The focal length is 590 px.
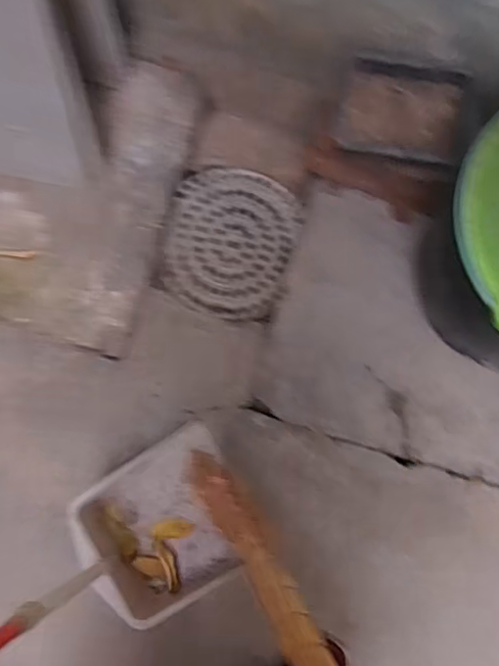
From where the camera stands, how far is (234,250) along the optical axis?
1.09m

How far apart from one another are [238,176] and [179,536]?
64.5 cm

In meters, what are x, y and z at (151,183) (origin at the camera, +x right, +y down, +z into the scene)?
(-0.170, -0.258, 1.052)

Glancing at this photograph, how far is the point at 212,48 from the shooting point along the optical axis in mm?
1019

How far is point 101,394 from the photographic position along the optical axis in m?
1.02

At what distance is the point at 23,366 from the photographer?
3.319 ft

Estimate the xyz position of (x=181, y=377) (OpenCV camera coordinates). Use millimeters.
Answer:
(-119, 79, 1037)

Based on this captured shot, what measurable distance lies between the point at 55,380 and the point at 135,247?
0.27 m

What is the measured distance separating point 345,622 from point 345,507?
0.597 feet

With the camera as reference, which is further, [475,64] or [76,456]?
[76,456]

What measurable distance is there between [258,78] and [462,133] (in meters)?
0.35

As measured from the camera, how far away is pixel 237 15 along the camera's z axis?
94.6cm

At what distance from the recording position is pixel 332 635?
0.92 metres

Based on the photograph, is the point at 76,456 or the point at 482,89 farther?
the point at 76,456

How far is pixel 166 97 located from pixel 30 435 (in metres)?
0.63

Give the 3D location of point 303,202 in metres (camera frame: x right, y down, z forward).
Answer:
(0.097, -0.235, 1.101)

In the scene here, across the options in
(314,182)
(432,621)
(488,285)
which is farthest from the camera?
(314,182)

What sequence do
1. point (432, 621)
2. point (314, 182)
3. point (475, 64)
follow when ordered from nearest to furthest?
point (475, 64) < point (432, 621) < point (314, 182)

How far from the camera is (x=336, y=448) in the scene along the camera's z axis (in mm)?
991

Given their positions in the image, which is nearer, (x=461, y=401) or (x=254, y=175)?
(x=461, y=401)

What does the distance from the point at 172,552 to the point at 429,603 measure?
435mm

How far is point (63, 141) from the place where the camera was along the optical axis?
98.7 centimetres

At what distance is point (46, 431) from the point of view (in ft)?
3.30
